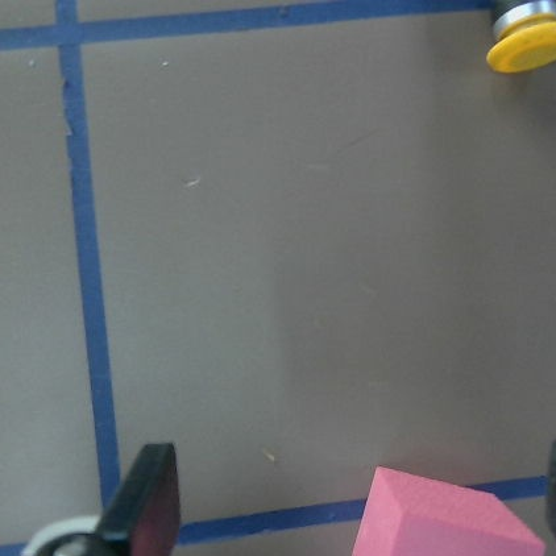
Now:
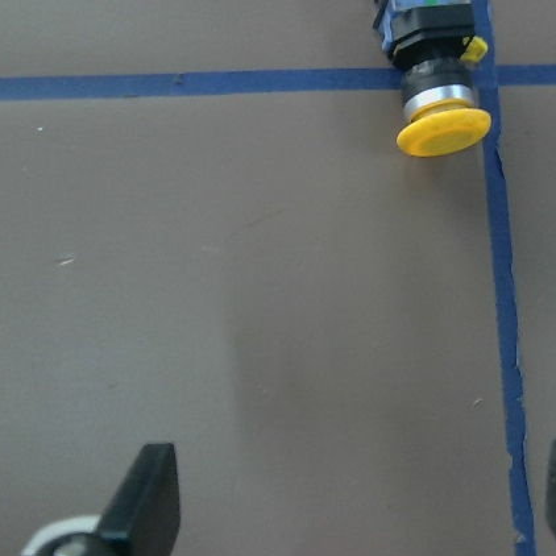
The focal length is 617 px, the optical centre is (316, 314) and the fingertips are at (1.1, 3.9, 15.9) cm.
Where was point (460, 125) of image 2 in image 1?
[548, 38]
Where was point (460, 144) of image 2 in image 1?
[546, 58]
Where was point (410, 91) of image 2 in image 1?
[500, 9]
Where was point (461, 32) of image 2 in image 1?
out of view
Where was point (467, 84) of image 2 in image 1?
[554, 1]
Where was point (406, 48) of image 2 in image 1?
out of view
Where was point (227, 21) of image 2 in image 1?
out of view
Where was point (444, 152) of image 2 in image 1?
[530, 67]
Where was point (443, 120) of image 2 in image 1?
[532, 35]
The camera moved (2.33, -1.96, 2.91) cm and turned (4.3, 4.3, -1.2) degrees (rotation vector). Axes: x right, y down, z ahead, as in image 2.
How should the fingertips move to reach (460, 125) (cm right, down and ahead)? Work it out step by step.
In image 1: (548, 38)
Lens distortion: small
Corrected for the turn = (548, 38) rotated by (-4.3, -4.3, 1.2) degrees = (496, 102)
Disparity in x = 496 - 460 = 36 px
Pixels from centre = 496 - 316 = 180 px
Depth = (focal length × move right - pixels from centre × move ahead) / disparity = (617 × 2.33 - 180 × 2.91) / 36 = (1437.61 - 523.8) / 36 = 913.81 / 36 = 25.4 cm
Right of the camera = (x - centre x) × depth / focal length = (460 - 316) × 25.4 / 617 = 5.9 cm
Down from the camera = (y - centre y) × depth / focal length = (125 - 314) × 25.4 / 617 = -7.8 cm
From the fingertips = (right, down, depth) - fingertips = (5.9, -7.8, 25.4) - (1.1, 3.9, 15.9) = (4.8, -11.7, 9.5) cm
Is that point where the fingertips would close? no
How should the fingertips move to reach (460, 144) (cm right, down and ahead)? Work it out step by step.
In image 1: (546, 58)
Lens distortion: small
Corrected for the turn = (546, 58) rotated by (-4.3, -4.3, 1.2) degrees = (494, 120)
Disparity in x = 494 - 460 = 34 px
Pixels from centre = 494 - 316 = 178 px
Depth = (focal length × move right - pixels from centre × move ahead) / disparity = (617 × 2.33 - 178 × 2.91) / 34 = (1437.61 - 517.98) / 34 = 919.63 / 34 = 27.0 cm
Right of the camera = (x - centre x) × depth / focal length = (460 - 316) × 27.0 / 617 = 6.3 cm
Down from the camera = (y - centre y) × depth / focal length = (144 - 314) × 27.0 / 617 = -7.4 cm
From the fingertips = (right, down, depth) - fingertips = (6.3, -7.4, 27.0) - (1.1, 3.9, 15.9) = (5.2, -11.3, 11.1) cm
Is that point where the fingertips would close? no
